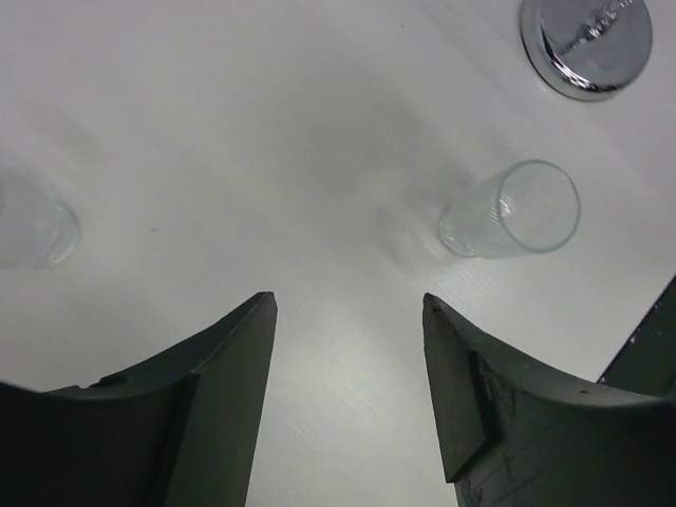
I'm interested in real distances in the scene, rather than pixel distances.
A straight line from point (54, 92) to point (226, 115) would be 14.2 centimetres long.
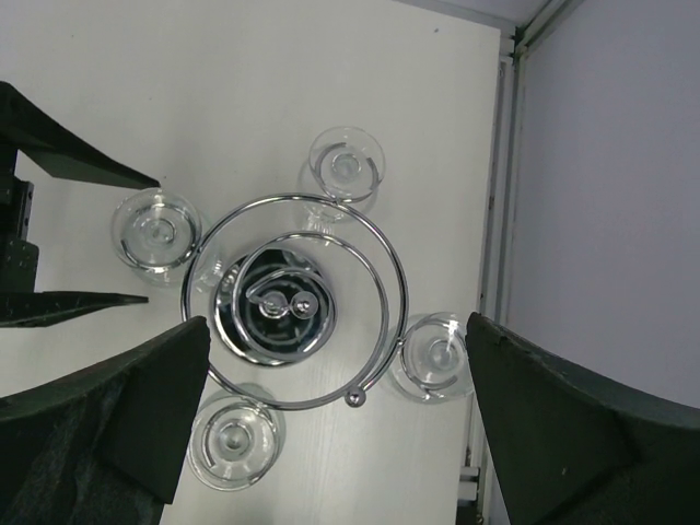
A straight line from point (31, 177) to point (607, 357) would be 65.5 centimetres long.
